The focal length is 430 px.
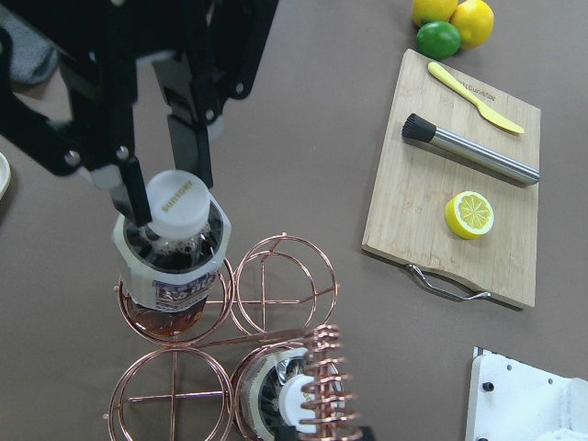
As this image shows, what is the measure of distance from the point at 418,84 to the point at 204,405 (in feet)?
1.666

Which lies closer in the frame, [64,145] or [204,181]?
[64,145]

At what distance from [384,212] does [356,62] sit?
0.781 feet

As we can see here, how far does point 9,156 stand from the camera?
444 millimetres

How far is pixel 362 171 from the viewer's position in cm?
56.0

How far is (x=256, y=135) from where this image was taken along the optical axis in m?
0.534

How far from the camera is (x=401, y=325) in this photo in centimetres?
50.1

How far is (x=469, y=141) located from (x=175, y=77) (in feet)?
1.585

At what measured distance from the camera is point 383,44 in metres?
0.648

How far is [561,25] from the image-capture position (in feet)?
2.616

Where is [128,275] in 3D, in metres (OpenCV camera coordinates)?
(-0.105, 0.033, 0.270)

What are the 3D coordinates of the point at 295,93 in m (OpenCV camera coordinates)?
(0.001, -0.174, 0.572)

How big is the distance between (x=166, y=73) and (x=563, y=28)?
87.2cm

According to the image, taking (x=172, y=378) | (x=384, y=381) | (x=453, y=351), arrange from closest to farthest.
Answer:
1. (x=172, y=378)
2. (x=384, y=381)
3. (x=453, y=351)

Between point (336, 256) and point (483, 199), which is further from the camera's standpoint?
point (483, 199)

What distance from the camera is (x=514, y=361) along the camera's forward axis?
51.3 centimetres

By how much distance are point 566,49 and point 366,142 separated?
493 mm

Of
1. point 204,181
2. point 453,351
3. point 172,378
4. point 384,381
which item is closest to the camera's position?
point 204,181

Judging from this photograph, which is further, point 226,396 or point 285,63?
point 285,63

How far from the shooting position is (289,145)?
54.2cm

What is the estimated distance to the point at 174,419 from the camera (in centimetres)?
40.3

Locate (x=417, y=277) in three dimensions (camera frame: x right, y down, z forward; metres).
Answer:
(0.152, 0.067, 0.528)

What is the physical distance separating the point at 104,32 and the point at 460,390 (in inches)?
19.85
